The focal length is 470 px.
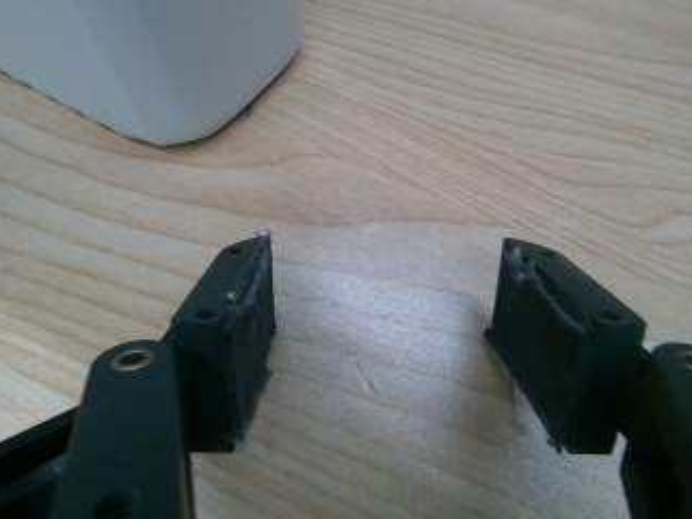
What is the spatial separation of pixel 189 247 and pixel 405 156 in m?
0.064

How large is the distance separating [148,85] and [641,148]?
136 mm

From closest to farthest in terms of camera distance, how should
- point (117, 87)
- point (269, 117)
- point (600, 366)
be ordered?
point (600, 366) < point (117, 87) < point (269, 117)

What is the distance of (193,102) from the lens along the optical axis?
123 mm

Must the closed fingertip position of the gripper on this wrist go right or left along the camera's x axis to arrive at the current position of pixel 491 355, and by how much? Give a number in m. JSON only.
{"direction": "right", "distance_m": 0.024}

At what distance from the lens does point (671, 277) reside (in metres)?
0.115

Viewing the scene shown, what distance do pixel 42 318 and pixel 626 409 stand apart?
120 mm

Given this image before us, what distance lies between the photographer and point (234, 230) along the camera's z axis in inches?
4.78

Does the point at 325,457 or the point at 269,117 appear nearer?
the point at 325,457

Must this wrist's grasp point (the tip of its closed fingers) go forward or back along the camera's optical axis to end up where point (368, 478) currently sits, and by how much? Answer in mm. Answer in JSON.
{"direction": "back", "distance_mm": 19}

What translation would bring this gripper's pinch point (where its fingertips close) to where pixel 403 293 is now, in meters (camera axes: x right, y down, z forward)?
(0.005, 0.002, 0.001)

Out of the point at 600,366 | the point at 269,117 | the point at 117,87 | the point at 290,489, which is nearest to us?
the point at 600,366

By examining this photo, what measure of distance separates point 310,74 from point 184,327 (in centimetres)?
10.9

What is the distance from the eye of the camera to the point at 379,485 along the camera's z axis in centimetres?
9.3

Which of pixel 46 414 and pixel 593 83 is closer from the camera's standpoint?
pixel 46 414

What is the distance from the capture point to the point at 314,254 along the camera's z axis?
0.388ft

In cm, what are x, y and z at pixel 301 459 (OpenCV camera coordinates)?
(-0.9, 4.0, 9.5)

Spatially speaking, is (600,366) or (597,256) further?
(597,256)

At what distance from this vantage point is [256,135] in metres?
0.137

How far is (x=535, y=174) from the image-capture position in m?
0.131

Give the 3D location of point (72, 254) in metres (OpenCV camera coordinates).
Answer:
(-0.069, -0.001, 0.118)

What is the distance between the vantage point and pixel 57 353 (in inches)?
4.14

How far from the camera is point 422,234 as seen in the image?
0.397 feet

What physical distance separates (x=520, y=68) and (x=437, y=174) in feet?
0.178

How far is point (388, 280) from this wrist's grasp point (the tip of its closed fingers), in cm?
0.3

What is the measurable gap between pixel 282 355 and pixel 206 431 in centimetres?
3.4

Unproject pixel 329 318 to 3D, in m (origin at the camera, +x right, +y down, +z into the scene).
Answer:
(-0.004, 0.014, 0.110)
